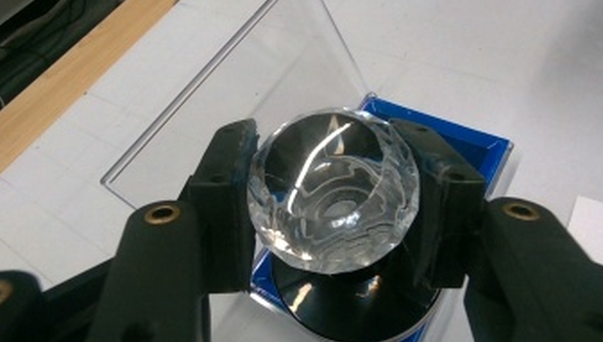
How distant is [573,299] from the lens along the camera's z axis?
5.5 cm

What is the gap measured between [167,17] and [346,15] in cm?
16.6

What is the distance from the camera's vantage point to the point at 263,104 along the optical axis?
19.2 centimetres

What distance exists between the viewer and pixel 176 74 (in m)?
0.310

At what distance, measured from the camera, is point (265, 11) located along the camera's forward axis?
17.9 cm

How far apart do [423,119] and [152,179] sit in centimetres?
15.1

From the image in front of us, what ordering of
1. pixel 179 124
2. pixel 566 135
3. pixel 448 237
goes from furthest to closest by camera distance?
1. pixel 566 135
2. pixel 179 124
3. pixel 448 237

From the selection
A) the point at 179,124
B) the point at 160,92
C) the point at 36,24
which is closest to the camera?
the point at 179,124

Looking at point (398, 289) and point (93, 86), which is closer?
point (398, 289)

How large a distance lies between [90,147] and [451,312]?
26.2cm

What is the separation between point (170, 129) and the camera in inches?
6.12

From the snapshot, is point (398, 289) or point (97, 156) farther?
point (97, 156)

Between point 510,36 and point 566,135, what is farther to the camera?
point 510,36

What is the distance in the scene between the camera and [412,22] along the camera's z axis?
0.290m

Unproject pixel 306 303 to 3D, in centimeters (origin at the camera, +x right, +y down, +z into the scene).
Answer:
(0.1, 3.5, 10.2)

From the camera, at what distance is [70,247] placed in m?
0.240

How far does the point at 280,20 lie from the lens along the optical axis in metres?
0.187

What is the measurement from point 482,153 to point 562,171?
45mm

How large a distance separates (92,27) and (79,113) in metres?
1.525

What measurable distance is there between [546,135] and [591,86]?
47 millimetres

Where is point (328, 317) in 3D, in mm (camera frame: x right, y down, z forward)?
(7, 38, 99)

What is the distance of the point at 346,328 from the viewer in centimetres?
9.8

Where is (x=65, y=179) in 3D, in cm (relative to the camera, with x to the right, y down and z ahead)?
(-16.6, 0.6, 27.2)
